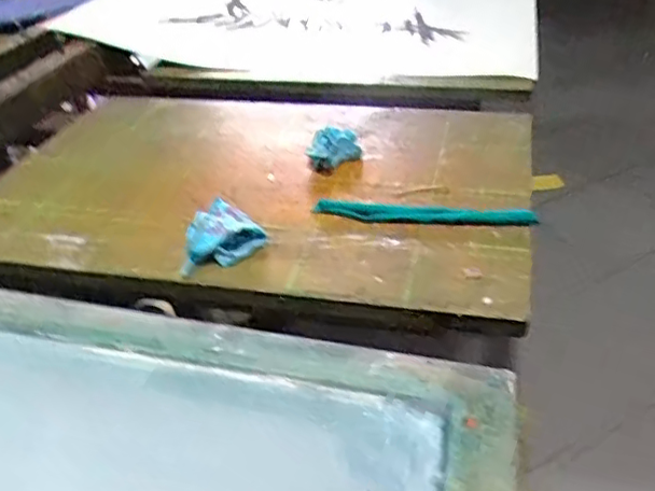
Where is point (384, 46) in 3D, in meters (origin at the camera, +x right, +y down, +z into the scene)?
(0.103, -0.363, 1.206)

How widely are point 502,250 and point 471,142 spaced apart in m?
0.205

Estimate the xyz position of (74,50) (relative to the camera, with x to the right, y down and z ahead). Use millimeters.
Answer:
(-387, -300, 1013)

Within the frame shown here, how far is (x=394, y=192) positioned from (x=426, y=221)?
76mm

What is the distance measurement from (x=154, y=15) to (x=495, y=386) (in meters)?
1.475

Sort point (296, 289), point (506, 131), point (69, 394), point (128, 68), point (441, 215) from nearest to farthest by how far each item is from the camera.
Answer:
1. point (69, 394)
2. point (296, 289)
3. point (441, 215)
4. point (506, 131)
5. point (128, 68)

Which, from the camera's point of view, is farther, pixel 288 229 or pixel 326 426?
pixel 288 229

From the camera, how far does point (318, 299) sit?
0.555 m

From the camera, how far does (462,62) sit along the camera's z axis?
3.793ft

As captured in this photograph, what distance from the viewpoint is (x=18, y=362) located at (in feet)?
1.453

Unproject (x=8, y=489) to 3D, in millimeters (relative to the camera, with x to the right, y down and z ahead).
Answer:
(-180, 137, 372)

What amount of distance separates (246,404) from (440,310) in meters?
0.191

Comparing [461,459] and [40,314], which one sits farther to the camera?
[40,314]

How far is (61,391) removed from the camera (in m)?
0.425

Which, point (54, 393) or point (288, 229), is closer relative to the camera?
point (54, 393)

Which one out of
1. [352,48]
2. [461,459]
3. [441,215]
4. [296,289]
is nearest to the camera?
[461,459]

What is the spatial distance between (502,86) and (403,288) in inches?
19.25

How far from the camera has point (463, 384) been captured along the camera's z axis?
422 millimetres

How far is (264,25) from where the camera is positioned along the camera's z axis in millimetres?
1259

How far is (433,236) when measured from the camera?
2.011ft

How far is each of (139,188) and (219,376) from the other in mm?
365

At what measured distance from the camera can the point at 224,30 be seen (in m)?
1.271

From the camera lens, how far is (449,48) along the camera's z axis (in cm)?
112.5
